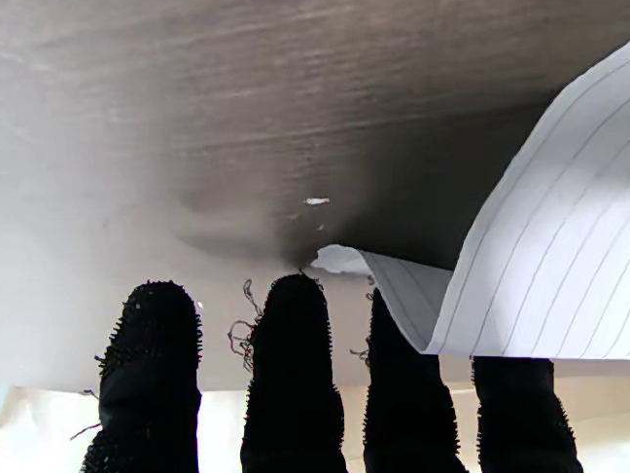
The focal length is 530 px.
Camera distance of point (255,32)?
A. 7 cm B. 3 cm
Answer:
A
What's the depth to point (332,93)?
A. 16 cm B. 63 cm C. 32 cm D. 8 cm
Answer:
D
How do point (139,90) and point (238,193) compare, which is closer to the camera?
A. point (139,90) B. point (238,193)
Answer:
A
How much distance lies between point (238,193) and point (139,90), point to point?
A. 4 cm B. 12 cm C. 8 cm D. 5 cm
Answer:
A
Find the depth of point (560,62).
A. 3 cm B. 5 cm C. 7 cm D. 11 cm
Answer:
C
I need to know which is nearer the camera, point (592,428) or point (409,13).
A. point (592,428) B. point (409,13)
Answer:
B
